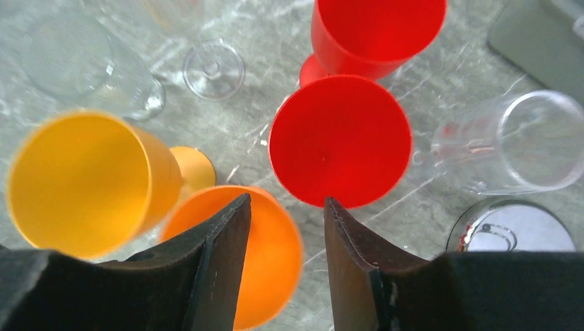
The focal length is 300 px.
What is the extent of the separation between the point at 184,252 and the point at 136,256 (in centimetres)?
1.1

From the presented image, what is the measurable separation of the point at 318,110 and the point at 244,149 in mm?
156

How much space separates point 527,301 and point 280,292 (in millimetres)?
170

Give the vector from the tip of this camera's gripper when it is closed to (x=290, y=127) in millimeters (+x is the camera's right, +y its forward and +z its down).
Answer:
(1, 52, -43)

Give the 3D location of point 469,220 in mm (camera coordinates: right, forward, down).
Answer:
(197, 340, 64)

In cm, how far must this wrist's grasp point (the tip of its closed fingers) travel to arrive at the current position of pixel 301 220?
19.7

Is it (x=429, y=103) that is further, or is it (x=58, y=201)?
(x=429, y=103)

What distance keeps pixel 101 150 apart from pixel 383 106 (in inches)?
7.85

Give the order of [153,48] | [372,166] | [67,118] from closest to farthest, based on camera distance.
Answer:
[67,118] < [372,166] < [153,48]

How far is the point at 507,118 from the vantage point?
0.179 m

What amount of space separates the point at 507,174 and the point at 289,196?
0.216 metres

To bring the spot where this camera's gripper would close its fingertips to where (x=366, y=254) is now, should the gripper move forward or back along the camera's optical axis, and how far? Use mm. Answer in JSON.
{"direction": "back", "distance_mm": 72}

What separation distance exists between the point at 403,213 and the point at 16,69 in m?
0.467

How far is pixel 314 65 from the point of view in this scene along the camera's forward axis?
346mm

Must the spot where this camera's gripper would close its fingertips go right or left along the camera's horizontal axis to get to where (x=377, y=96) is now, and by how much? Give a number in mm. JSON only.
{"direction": "right", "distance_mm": 55}

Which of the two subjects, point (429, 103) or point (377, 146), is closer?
point (377, 146)

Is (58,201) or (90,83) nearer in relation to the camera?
(58,201)

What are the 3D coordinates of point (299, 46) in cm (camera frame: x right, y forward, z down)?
(0.3, 35.0, -13.8)

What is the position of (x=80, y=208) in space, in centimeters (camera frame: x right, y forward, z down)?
(-14.9, 20.4, 3.1)

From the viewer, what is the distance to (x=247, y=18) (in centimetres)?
34.8

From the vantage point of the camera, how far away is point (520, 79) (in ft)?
1.190

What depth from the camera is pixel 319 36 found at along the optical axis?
0.197 metres

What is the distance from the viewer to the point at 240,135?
13.44 inches

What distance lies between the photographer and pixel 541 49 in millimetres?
309

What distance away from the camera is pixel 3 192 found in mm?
326

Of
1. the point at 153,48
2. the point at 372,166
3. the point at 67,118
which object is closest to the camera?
the point at 67,118

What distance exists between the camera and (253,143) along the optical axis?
1.121 feet
